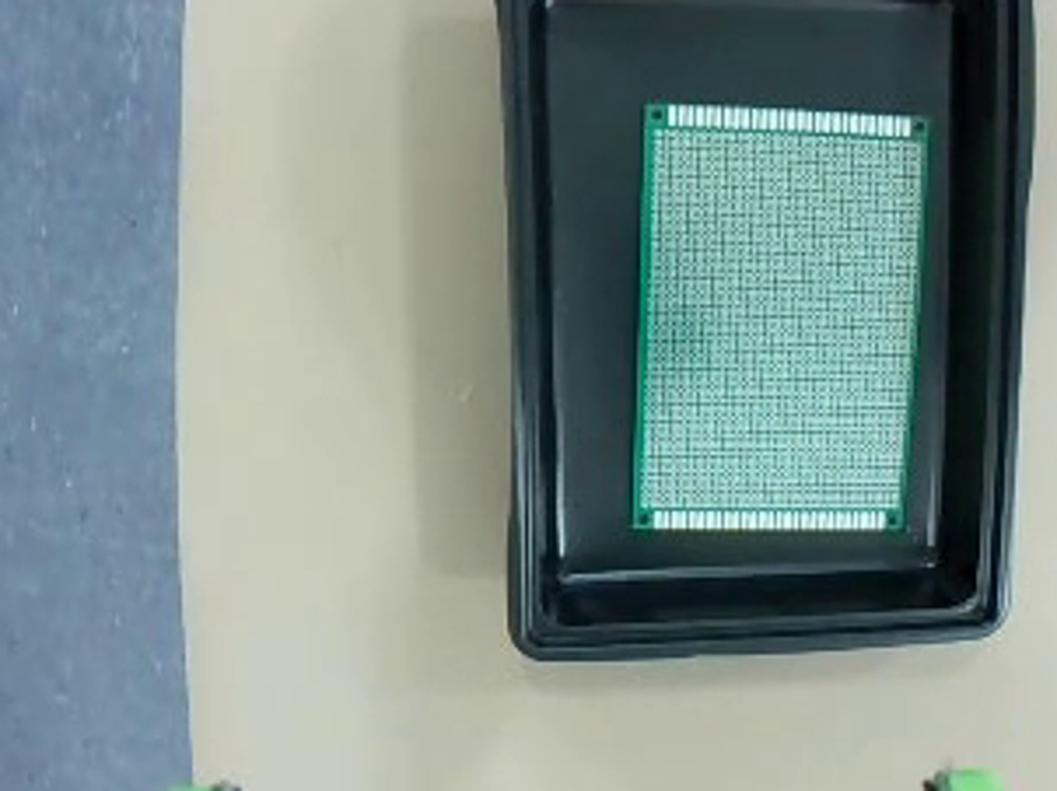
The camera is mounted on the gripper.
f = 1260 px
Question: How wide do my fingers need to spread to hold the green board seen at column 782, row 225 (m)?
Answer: approx. 0.078 meters

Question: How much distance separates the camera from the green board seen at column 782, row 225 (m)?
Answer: approx. 0.342 meters

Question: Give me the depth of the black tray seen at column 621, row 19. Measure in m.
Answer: approx. 0.327 meters

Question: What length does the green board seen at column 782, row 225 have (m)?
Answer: approx. 0.119 meters

